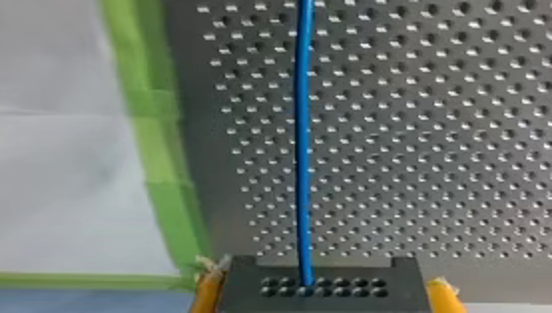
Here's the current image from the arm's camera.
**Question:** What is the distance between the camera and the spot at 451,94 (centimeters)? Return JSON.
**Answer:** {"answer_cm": 41.5}

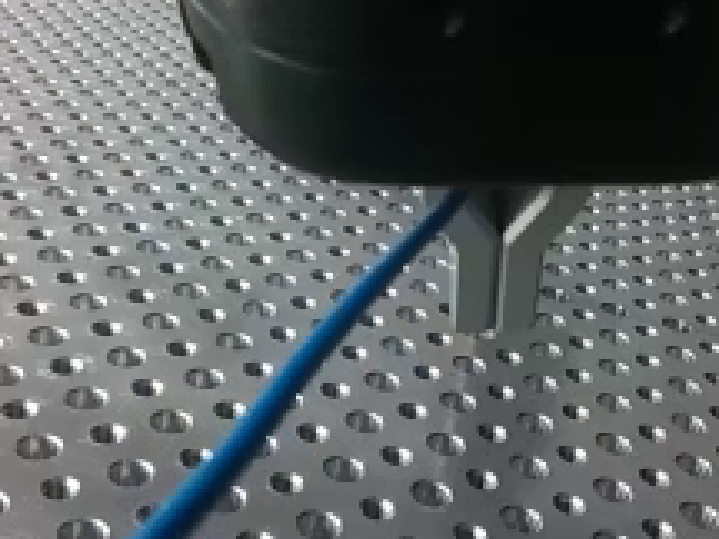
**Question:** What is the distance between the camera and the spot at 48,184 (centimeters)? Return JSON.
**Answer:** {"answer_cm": 33.7}

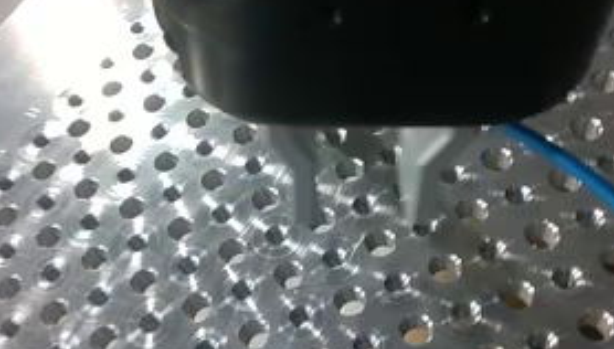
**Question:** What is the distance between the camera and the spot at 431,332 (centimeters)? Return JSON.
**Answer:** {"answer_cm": 17.7}

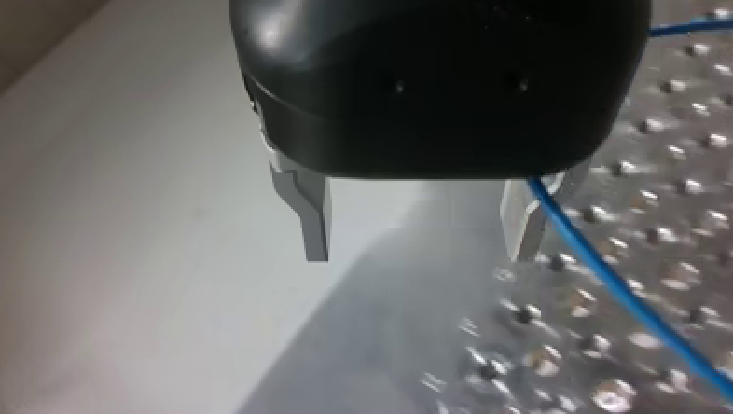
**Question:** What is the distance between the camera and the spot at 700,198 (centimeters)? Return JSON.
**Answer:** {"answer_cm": 17.1}

